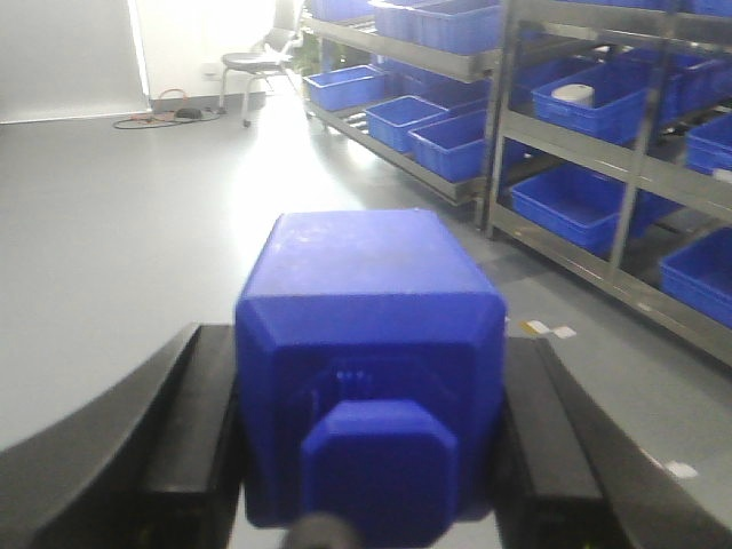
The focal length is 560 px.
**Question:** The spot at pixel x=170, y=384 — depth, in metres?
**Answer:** ~0.090 metres.

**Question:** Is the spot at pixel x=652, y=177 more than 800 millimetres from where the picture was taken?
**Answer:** Yes.

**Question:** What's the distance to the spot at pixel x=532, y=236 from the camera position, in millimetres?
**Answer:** ~2191 millimetres.

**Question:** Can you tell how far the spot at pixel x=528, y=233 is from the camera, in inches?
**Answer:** ~87.0 inches.

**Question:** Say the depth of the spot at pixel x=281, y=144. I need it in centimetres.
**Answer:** ~357.0 centimetres.

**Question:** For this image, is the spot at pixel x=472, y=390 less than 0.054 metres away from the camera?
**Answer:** No.

